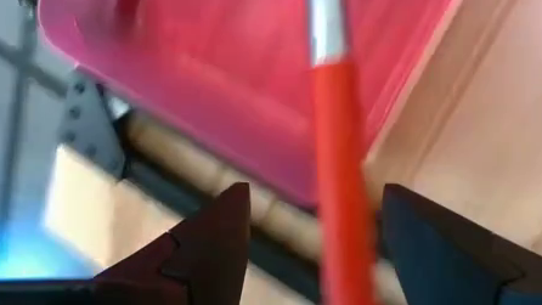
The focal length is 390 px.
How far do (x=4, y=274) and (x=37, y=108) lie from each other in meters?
1.00

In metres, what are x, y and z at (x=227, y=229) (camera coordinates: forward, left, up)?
(0.079, 0.008, -0.015)

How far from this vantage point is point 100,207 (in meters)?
0.33

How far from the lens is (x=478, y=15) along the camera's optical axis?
0.605 feet

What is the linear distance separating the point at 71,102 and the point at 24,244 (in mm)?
1984

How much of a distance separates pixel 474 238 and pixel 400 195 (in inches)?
0.99

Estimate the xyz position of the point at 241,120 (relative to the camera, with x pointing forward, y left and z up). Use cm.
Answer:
(24.0, 1.8, 1.9)

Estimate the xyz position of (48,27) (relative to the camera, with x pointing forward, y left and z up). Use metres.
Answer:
(0.213, 0.122, 0.068)

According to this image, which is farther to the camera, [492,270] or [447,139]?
[447,139]

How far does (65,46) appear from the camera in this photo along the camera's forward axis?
8.33 inches

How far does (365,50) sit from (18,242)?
2172 mm

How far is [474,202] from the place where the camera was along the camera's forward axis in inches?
8.32

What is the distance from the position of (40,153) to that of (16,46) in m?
0.44

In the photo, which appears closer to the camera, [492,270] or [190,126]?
[492,270]

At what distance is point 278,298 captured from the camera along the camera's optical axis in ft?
0.91

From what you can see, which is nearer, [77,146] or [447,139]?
[447,139]

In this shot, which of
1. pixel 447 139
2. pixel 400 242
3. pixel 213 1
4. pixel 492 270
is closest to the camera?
pixel 492 270

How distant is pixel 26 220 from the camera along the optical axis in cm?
184.5

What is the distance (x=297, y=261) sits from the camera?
0.26m

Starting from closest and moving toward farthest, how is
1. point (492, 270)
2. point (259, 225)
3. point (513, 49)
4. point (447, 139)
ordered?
point (492, 270) → point (513, 49) → point (447, 139) → point (259, 225)

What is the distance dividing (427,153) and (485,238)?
149mm

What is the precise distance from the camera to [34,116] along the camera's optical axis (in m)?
1.61

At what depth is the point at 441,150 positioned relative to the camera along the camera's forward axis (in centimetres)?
21.0
